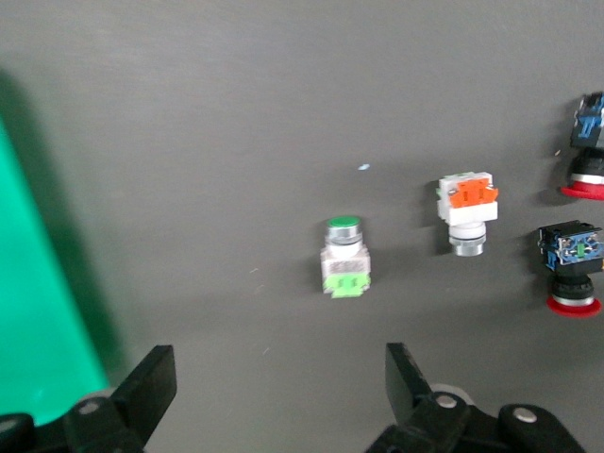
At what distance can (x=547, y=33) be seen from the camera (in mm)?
265

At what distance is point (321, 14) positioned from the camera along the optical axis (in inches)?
10.34

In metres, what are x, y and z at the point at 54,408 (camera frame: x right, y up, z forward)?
(-0.249, -0.176, 0.360)

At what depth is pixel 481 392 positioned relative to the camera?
0.37m

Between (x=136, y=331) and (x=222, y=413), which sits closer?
(x=136, y=331)

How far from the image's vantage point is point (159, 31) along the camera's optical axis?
0.27m

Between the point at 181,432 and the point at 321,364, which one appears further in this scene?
the point at 181,432

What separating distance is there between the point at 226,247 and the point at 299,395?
177 mm

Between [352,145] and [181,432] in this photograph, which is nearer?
[352,145]

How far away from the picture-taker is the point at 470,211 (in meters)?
0.28

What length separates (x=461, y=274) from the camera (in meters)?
0.33

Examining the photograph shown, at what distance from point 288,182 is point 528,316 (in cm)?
25.7

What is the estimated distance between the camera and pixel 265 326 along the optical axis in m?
0.35

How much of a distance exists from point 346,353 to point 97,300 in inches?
9.56

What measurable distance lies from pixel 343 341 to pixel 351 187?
151 millimetres

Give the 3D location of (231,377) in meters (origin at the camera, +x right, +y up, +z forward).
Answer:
(-0.074, -0.149, 0.370)

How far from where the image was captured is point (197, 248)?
0.32m

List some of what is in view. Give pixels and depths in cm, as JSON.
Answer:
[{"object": "green-faced button", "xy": [346, 258], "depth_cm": 29.7}]
